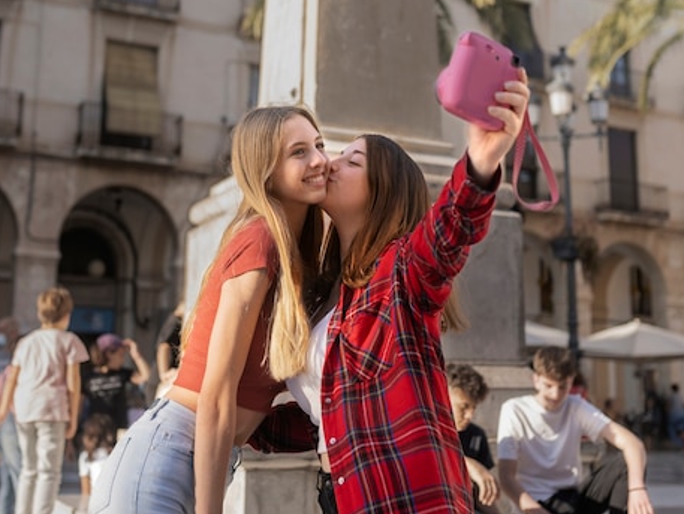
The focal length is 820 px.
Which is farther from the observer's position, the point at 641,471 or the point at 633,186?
the point at 633,186

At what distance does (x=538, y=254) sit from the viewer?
980 inches

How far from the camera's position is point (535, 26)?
2432cm

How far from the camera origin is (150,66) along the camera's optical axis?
19262 millimetres

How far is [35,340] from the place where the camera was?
14.5 ft

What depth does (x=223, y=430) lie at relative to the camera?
5.28 ft

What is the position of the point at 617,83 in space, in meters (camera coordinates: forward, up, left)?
(25.41, 5.33, -8.45)

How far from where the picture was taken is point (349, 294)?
66.2 inches

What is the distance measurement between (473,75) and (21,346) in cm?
369

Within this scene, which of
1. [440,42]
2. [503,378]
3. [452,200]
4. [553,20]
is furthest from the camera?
[553,20]

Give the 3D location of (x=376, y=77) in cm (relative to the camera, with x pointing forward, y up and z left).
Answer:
(444, 97, -19)

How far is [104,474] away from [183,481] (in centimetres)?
17

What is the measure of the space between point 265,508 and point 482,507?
87 cm

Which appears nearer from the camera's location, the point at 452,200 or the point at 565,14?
the point at 452,200

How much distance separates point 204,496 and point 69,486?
7860mm

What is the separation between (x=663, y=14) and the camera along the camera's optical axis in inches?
676

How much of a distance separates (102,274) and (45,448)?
17159 mm

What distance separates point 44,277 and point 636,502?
16496 millimetres

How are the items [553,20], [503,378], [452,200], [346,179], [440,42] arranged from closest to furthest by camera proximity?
1. [452,200]
2. [346,179]
3. [503,378]
4. [440,42]
5. [553,20]

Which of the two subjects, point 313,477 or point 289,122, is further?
point 313,477

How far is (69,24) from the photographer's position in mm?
18492

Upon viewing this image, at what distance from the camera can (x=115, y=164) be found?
18.4 meters

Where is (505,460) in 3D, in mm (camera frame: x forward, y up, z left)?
(3169, -783, -627)
